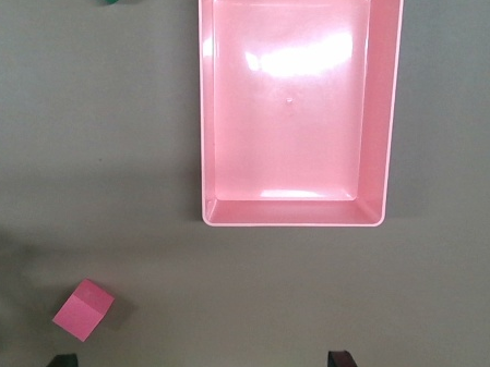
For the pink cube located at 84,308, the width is 81 mm.
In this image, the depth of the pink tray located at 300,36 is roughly 594 mm.
